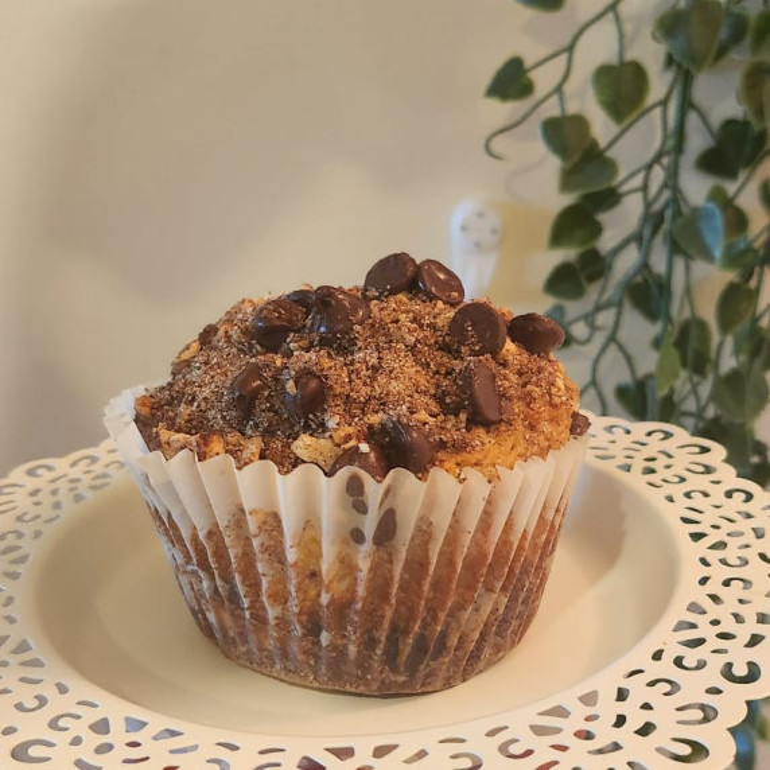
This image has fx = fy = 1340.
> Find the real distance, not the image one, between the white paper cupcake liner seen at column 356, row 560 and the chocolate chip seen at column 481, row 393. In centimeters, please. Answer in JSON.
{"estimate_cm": 3.1}
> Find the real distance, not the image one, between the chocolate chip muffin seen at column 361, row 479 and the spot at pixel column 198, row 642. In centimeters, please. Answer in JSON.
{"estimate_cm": 5.5}
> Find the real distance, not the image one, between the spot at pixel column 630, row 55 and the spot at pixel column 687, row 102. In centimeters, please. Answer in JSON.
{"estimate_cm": 2.0}
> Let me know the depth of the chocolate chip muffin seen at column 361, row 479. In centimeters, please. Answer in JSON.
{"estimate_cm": 19.1}
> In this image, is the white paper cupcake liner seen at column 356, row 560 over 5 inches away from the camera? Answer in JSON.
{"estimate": true}
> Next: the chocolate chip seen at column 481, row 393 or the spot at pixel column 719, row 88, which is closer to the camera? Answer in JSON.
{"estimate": "chocolate chip seen at column 481, row 393"}
